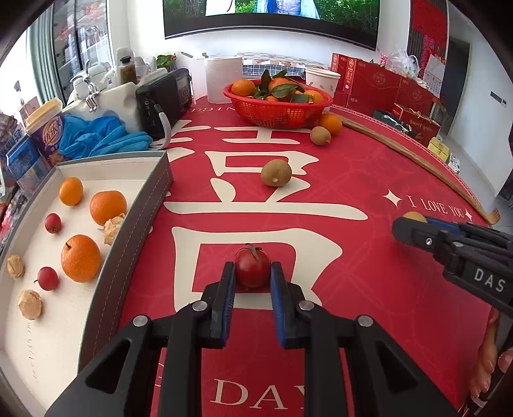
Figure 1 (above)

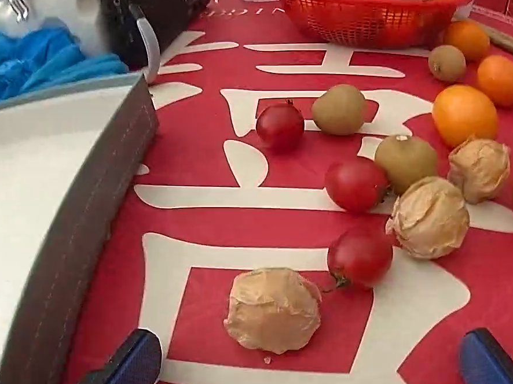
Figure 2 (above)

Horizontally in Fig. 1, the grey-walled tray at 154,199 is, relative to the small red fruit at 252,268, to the left.
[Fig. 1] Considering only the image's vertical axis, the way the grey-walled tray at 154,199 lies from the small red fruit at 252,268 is up.
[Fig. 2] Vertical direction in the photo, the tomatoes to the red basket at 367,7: up.
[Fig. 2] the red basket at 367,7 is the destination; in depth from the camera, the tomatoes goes farther
